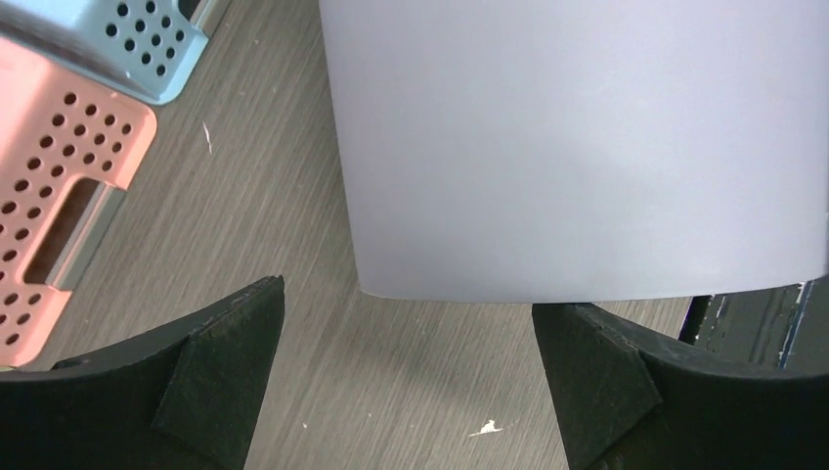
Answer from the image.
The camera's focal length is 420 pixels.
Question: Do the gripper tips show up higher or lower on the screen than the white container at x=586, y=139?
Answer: Lower.

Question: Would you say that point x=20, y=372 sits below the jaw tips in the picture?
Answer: Yes.

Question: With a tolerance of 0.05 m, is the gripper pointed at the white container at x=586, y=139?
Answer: No.

